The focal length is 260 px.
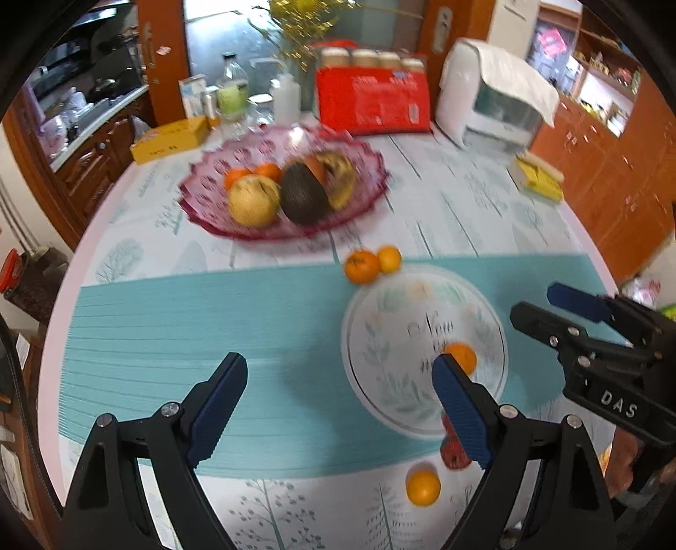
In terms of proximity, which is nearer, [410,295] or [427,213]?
[410,295]

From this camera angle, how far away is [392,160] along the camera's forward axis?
1.491ft

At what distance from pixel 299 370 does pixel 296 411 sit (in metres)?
0.041

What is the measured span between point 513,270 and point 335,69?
1.576 ft

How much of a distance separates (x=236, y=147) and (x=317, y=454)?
0.432 meters

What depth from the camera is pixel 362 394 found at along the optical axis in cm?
23.3

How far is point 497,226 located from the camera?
0.383m

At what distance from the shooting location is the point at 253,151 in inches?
14.64

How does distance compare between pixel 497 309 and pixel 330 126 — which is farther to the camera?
pixel 330 126

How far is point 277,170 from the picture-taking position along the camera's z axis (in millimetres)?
345

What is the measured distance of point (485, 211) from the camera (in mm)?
399

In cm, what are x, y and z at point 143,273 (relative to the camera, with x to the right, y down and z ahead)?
(-26.4, -1.8, 28.3)

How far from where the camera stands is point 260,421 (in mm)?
211

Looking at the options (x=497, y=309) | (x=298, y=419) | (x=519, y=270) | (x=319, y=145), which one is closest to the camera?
(x=298, y=419)

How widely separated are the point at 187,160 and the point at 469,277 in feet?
1.830

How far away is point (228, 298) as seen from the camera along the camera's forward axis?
0.275 m

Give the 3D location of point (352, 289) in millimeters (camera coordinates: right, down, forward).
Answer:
(18, 2, 294)
